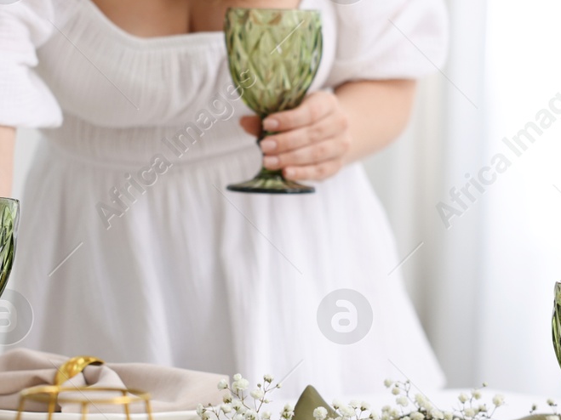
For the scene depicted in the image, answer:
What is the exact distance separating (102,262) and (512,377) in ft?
5.04

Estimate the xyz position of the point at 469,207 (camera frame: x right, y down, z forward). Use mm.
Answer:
(479, -9, 3135)

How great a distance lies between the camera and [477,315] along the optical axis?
310 centimetres

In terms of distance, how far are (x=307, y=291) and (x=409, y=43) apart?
0.39 m

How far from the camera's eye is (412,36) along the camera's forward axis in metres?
1.75

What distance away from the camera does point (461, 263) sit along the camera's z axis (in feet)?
10.4

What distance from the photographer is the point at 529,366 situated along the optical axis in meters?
2.90

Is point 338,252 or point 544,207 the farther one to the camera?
point 544,207

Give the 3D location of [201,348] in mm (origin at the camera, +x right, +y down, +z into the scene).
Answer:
(-107, 185, 1626)

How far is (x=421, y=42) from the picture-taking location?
69.7 inches

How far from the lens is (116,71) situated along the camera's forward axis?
1559mm

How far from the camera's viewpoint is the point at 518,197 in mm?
2948

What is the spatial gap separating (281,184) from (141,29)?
1.18ft

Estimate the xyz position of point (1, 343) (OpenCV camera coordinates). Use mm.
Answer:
(-495, 237, 2121)

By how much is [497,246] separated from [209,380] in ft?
6.85

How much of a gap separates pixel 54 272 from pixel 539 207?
1500mm

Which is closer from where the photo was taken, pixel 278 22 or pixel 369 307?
pixel 278 22

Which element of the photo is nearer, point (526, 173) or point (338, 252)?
point (338, 252)

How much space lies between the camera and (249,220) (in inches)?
64.4

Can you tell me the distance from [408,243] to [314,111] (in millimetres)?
1945

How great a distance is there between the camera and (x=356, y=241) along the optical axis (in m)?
1.76

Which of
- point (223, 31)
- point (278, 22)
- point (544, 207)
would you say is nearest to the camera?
point (278, 22)

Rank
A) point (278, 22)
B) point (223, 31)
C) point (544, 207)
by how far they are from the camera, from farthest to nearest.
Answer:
point (544, 207), point (223, 31), point (278, 22)
